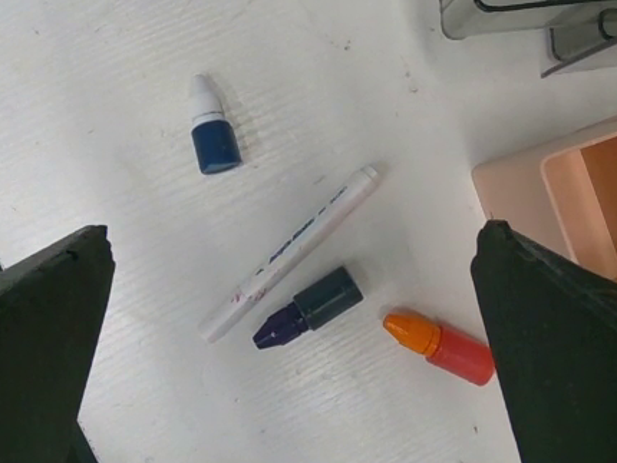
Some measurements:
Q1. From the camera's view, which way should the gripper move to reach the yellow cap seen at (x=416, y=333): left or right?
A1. Right

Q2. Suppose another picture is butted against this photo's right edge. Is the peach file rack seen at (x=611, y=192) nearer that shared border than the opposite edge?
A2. Yes

